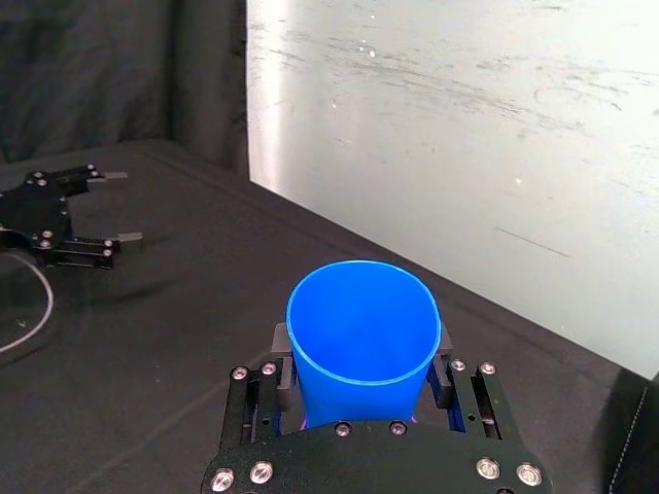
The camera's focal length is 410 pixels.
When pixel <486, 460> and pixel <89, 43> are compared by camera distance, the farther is pixel <89, 43>.
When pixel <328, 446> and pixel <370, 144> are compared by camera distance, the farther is pixel <370, 144>.
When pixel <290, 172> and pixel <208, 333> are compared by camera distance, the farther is pixel <290, 172>.
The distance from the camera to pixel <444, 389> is 158 millimetres.
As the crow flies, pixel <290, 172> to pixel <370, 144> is 268 millimetres.
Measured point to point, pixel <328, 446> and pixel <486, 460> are 45 millimetres apart.
